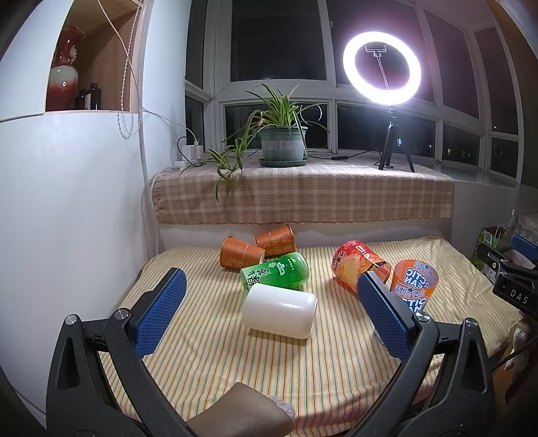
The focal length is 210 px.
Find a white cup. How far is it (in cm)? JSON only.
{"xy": [279, 310], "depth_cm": 25.4}
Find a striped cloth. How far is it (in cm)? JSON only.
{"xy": [235, 362], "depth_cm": 22.8}
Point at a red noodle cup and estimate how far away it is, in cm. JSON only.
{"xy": [358, 265], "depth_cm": 33.0}
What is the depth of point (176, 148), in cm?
67.2
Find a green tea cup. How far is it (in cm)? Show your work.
Position in the image: (276, 273)
Opposite edges: (240, 271), (309, 271)
Size in the image = 309 - 240 = 69 px
Actual size ≈ 12.3 cm
Distance = focal length · actual size / size in the image = 210 · 12.3 / 69 = 37.4 cm
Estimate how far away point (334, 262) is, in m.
0.375
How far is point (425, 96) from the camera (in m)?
1.015
